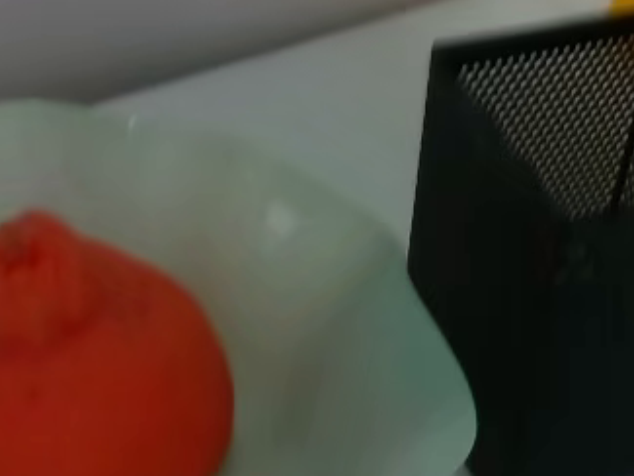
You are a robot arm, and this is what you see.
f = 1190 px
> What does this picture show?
A blurry close-up shows a round orange-red object on a pale, wavy-edged dish, next to a black mesh container on a light surface.
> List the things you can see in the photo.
A round orange-red object, a pale wavy-edged dish, a black mesh container and a light surface.
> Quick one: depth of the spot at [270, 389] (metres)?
0.337 meters
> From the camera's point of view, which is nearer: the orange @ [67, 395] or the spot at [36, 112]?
The orange @ [67, 395]
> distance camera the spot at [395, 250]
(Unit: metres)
0.315 meters
